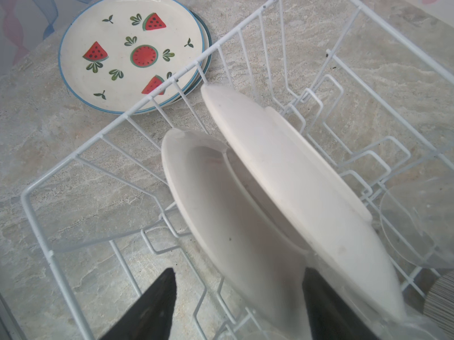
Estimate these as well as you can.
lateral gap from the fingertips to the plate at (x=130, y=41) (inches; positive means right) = -6.6
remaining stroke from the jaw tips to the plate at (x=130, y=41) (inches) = 11.6
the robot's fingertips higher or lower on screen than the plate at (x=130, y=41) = lower
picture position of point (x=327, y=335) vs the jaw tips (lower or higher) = lower
